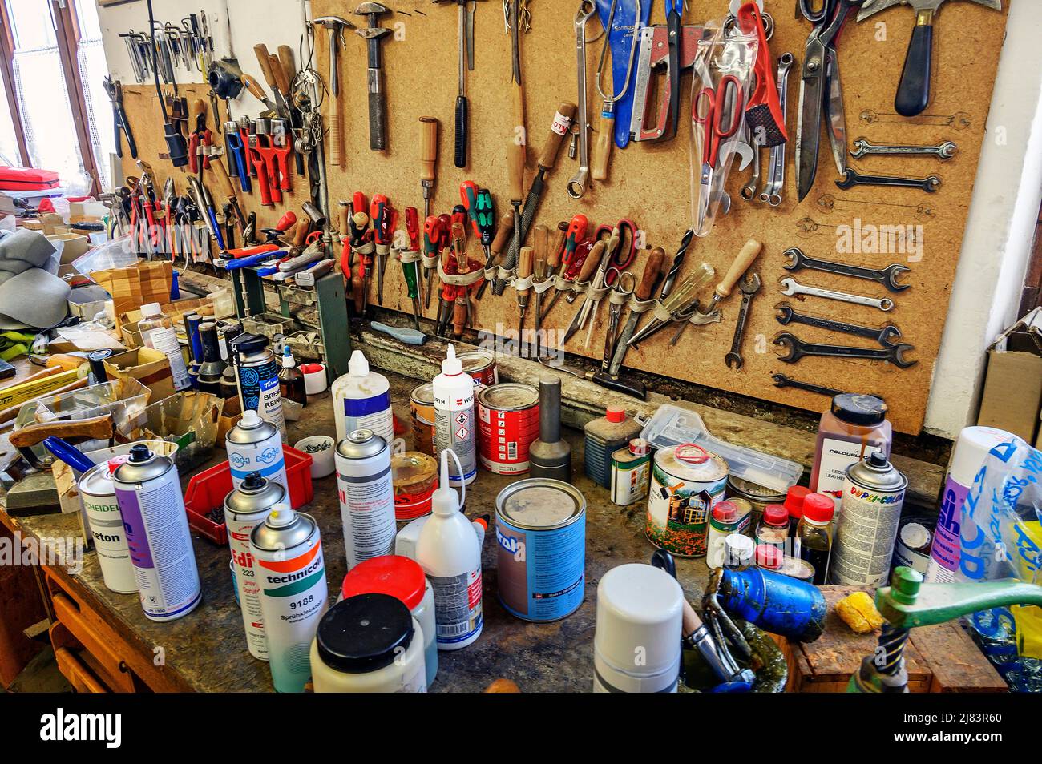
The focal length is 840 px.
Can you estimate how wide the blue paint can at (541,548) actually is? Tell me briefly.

About 3.7 inches.

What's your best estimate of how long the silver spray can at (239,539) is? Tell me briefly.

Around 7.4 inches, longest side.

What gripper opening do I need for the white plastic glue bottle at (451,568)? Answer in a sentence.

My estimate is 2.3 inches.

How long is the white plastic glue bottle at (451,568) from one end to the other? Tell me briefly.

Roughly 8.0 inches at its longest.

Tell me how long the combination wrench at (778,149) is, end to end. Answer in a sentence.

It's 7.9 inches long.

